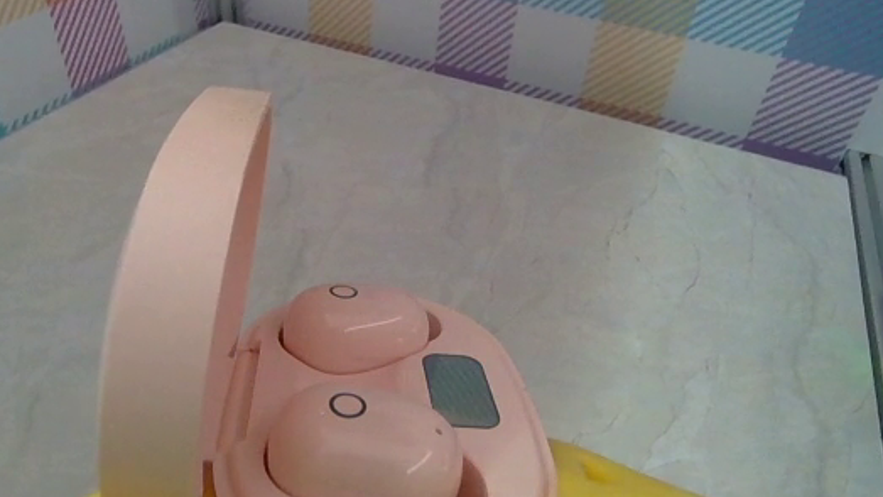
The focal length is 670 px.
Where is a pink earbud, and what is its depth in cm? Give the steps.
Pixel: (379, 453)
Endpoints: (275, 423), (460, 482)
Size in the image = √((460 - 275)² + (482 - 423)²) = 194 px
True size ≈ 2.0 cm
Distance from the camera = focal length · true size / size in the image = 670 · 2.0 / 194 = 6.9 cm
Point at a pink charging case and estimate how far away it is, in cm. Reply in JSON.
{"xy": [198, 389], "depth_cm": 5.3}
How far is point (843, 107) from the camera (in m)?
0.629
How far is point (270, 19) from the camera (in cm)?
87.1
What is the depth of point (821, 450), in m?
0.374
